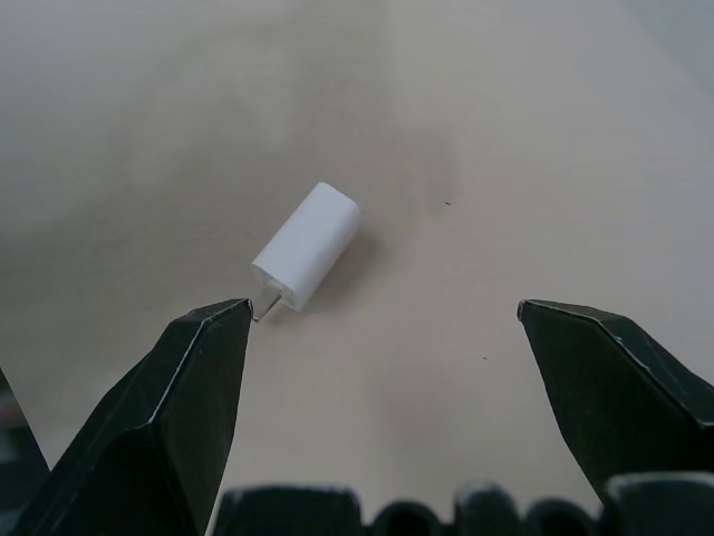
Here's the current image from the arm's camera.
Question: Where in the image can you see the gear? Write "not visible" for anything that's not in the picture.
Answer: not visible

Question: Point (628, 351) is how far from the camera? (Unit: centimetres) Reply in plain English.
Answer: The distance between the lens and point (628, 351) is 6.7 centimetres.

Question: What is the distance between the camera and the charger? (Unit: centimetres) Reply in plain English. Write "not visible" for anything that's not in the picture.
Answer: The charger lies at roughly 18.1 centimetres from the camera.

